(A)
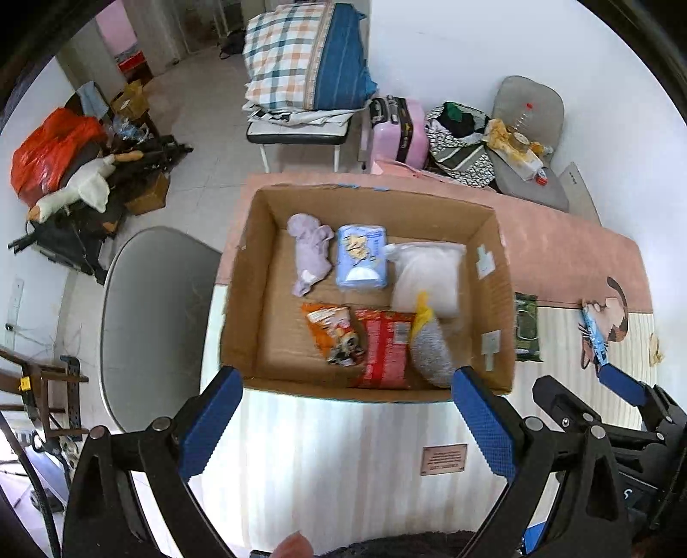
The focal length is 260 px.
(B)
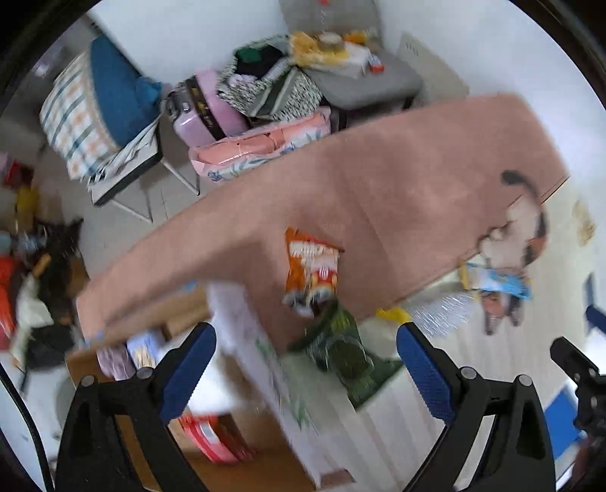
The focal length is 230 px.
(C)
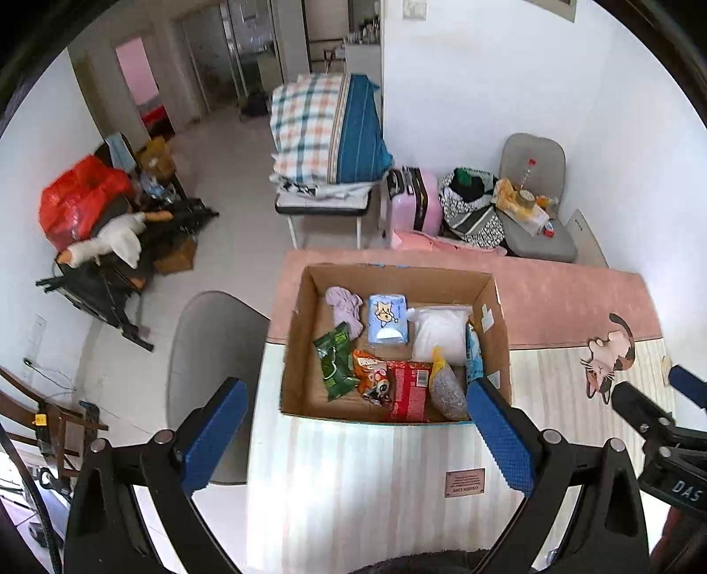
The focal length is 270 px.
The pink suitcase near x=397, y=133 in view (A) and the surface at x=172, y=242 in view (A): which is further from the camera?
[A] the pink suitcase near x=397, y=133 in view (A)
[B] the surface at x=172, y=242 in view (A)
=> [A]
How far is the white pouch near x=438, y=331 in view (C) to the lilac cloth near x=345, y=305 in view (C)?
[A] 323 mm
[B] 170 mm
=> [B]
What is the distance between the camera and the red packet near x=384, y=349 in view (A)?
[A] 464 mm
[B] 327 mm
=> [B]
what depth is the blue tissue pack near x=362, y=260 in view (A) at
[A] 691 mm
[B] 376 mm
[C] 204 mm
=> [B]
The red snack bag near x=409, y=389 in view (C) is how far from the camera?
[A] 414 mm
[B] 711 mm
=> [A]
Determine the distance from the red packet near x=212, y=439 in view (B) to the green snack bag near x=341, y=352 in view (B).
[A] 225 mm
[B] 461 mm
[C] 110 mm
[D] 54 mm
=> [A]
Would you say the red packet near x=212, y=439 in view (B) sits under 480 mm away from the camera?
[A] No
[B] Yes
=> [B]
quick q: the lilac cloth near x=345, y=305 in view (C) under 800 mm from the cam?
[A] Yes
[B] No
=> [A]
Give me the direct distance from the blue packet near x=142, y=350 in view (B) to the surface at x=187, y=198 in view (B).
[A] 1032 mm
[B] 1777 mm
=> [A]
